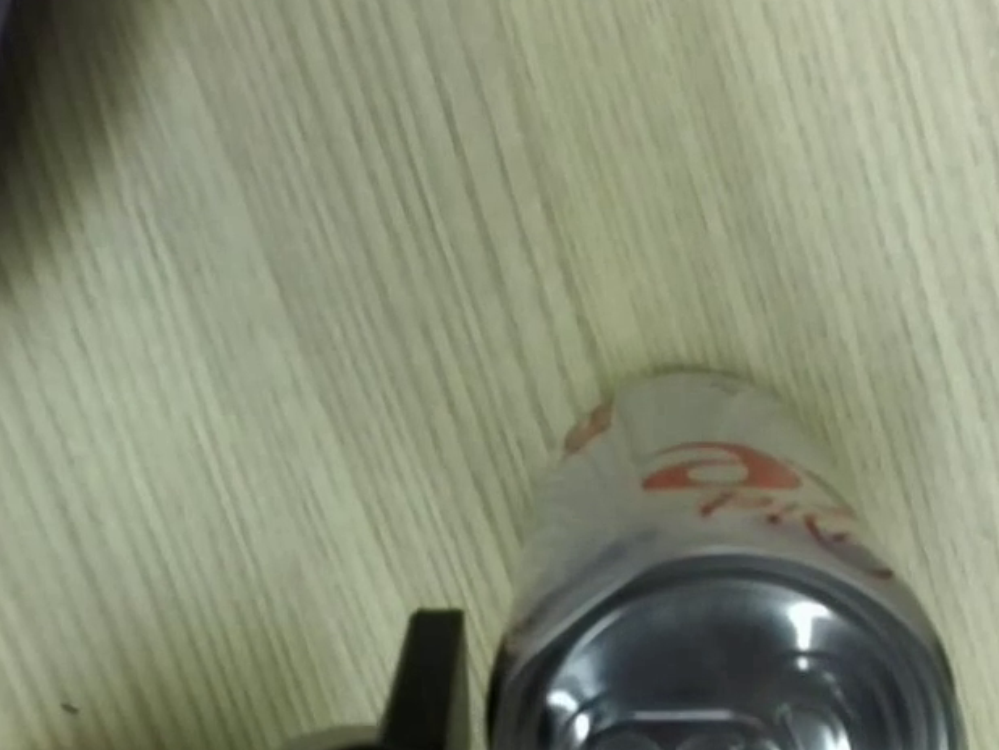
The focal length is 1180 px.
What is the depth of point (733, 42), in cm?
21.2
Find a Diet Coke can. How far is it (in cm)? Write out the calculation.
Location: (716, 660)
Edge pixels: (514, 598), (957, 701)
Size in pixels = √((957 - 514)² + (701 - 598)²) = 455 px
Actual size ≈ 5.4 cm
Distance = focal length × actual size / size in pixels = 1180 × 5.4 / 455 = 14.0 cm
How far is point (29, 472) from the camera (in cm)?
24.3
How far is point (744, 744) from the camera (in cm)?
13.1
